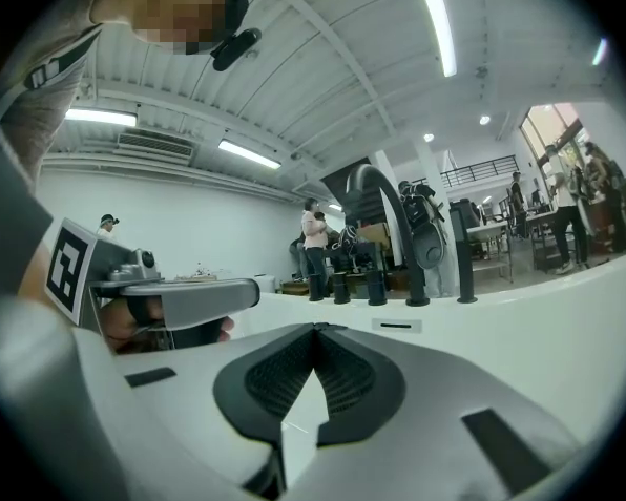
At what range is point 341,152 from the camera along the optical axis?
3002mm

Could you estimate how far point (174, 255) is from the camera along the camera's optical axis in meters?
2.322

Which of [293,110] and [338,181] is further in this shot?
[338,181]

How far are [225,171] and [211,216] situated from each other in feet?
3.565

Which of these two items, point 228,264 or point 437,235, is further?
point 228,264

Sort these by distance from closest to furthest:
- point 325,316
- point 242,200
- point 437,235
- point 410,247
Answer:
point 410,247
point 325,316
point 437,235
point 242,200

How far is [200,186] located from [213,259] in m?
1.563

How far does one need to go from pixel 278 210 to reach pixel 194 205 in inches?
84.81

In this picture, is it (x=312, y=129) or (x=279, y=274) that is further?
(x=279, y=274)

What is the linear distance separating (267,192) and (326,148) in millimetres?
1749

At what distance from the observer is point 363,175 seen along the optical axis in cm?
24.3

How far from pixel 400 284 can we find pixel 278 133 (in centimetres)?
332.8

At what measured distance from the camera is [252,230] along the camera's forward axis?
3608 mm

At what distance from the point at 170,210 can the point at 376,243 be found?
12.385 feet

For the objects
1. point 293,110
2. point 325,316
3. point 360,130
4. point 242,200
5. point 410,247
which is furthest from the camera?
point 242,200

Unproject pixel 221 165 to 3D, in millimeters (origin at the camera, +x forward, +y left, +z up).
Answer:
(2806, 1937, 1778)

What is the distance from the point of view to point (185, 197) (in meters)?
2.520

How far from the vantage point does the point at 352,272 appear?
112.17 inches

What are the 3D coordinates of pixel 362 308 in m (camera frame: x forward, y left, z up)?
(0.350, -0.116, -0.136)

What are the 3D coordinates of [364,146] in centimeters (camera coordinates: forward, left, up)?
(264.4, -100.8, 201.5)

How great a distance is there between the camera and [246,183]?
3151 mm

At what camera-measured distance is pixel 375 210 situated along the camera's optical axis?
427.3 cm

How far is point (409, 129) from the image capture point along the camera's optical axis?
212.4 cm
